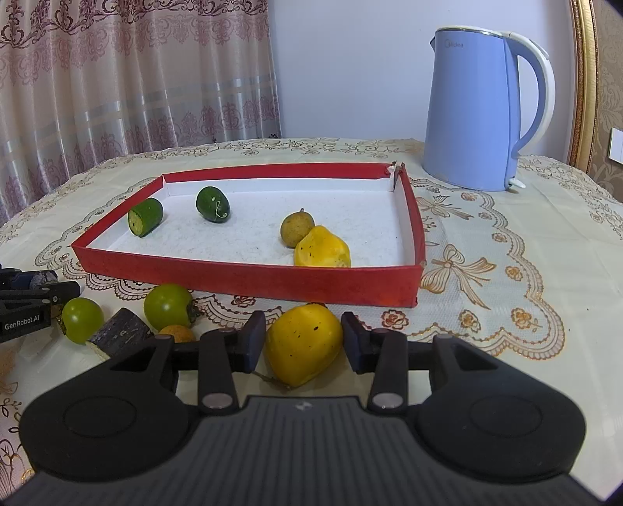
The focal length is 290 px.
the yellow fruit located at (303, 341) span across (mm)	40
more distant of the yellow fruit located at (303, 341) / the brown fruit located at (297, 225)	brown fruit
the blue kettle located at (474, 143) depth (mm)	321
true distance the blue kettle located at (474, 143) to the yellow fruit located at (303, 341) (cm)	35.2
